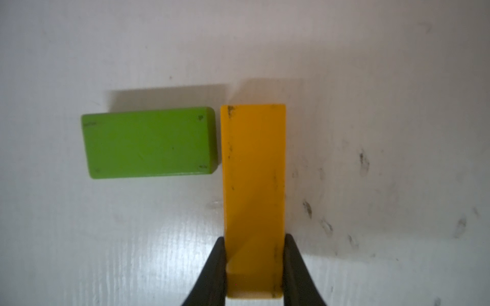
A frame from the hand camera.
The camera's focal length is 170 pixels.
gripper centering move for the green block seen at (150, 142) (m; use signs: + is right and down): -0.04, -0.06
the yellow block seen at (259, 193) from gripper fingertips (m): 0.04
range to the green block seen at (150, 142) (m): 0.08
